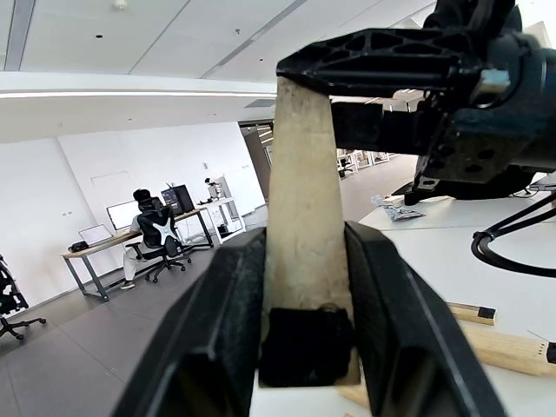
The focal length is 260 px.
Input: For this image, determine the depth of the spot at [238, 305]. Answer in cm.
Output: About 6.1 cm.
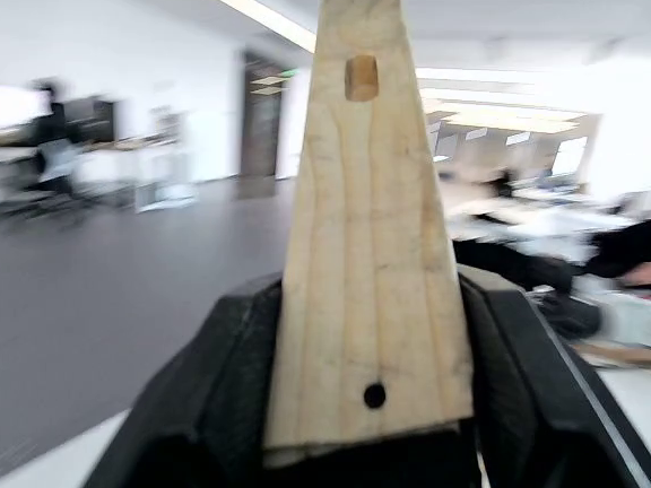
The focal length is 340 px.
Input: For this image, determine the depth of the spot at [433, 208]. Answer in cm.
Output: About 8.6 cm.
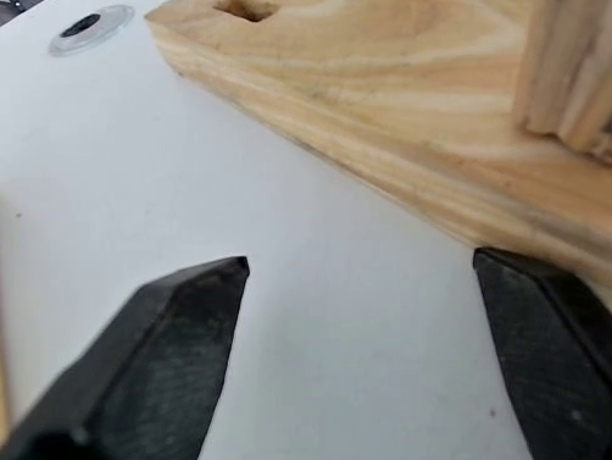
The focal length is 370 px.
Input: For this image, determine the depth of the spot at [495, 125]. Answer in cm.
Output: About 9.0 cm.
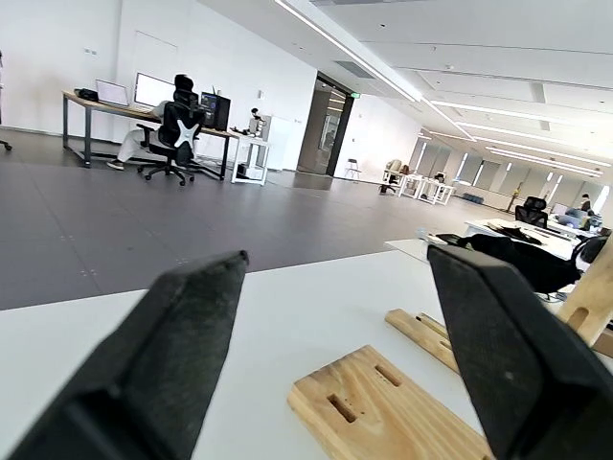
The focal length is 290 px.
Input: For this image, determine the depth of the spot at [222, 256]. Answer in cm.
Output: About 8.7 cm.
